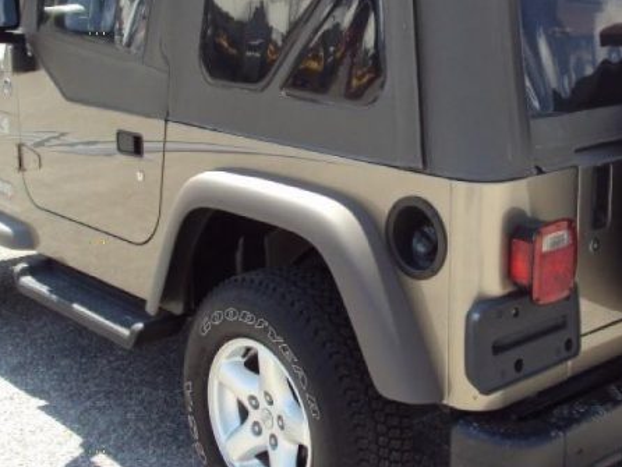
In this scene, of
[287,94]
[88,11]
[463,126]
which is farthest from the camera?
[88,11]

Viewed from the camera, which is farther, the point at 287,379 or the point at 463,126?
the point at 287,379

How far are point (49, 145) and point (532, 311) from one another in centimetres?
218

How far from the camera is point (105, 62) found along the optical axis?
345 cm

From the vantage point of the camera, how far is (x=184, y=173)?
3.13 m

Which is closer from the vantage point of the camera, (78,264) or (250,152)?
(250,152)

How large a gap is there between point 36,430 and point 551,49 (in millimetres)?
2384

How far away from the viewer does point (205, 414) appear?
307 centimetres

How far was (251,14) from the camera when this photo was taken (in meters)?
2.88

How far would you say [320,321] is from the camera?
265 cm

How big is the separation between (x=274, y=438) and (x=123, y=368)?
4.95ft

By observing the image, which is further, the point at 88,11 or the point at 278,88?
the point at 88,11

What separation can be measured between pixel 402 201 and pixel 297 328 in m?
0.48

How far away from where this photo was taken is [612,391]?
264 centimetres

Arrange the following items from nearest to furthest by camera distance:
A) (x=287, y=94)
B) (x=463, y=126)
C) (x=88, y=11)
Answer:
(x=463, y=126), (x=287, y=94), (x=88, y=11)

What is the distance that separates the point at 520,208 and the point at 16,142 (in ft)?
8.00

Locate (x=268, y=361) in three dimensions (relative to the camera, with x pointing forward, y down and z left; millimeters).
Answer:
(2829, 363, 119)

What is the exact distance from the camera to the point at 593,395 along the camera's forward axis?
263cm

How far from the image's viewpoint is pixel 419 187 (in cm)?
240

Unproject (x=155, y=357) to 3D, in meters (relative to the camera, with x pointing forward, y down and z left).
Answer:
(4.33, 0.53, 0.67)

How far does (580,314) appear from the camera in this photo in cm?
256

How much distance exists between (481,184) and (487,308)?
29 centimetres

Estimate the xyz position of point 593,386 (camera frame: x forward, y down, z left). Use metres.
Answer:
(2.69, 0.42, -0.78)
